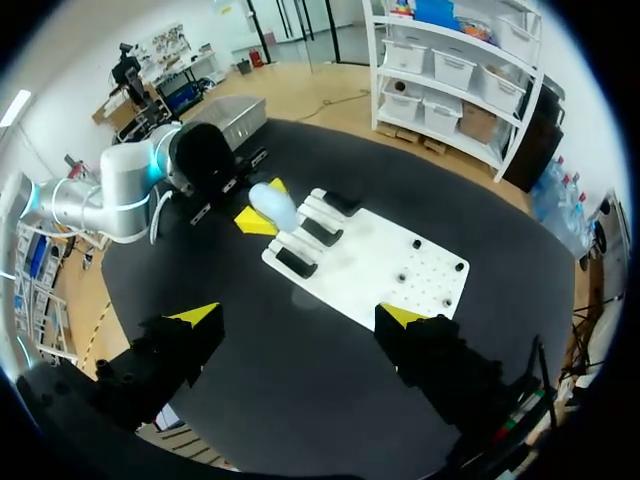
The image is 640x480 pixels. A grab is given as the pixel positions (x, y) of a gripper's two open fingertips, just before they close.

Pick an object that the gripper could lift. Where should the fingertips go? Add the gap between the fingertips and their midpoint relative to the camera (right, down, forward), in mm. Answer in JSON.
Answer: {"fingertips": [[290, 279], [305, 255]], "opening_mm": 42, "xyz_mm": [-13, 50, 305]}

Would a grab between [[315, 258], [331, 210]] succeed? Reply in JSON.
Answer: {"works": false, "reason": "blocked"}

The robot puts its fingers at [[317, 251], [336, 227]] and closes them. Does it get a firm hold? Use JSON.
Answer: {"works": true}

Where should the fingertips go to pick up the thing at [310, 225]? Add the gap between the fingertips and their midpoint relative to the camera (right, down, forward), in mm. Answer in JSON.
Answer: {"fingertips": [[315, 247], [329, 225]], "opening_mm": 41, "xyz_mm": [22, 5, 316]}

